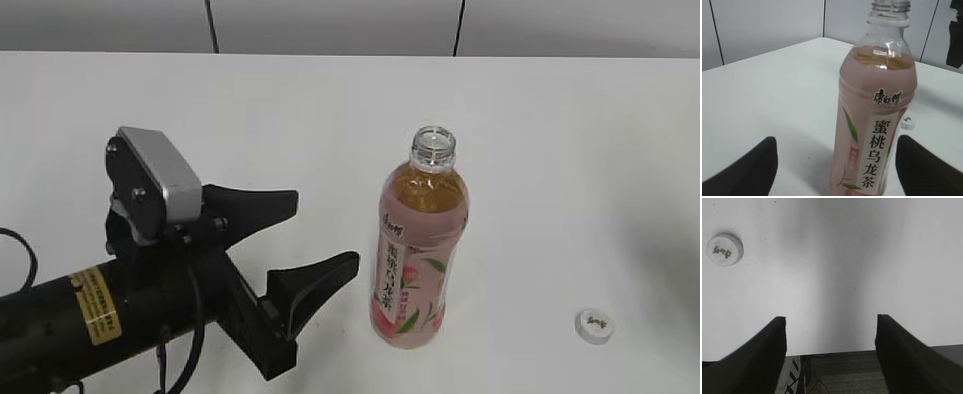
<question>Would you say the bottle @ (837, 163) sits under 14 centimeters away from the camera?
A) Yes B) No</question>
<answer>B</answer>
<question>Distance from the spot at pixel (787, 105) to the spot at pixel (724, 38)?
A) 37.3 centimeters B) 68.8 centimeters C) 11.0 centimeters D) 20.2 centimeters</question>
<answer>A</answer>
<question>How far from the camera would you say the spot at pixel (914, 98) is?
A) 109.8 centimeters B) 44.7 centimeters C) 172.0 centimeters D) 70.1 centimeters</question>
<answer>B</answer>
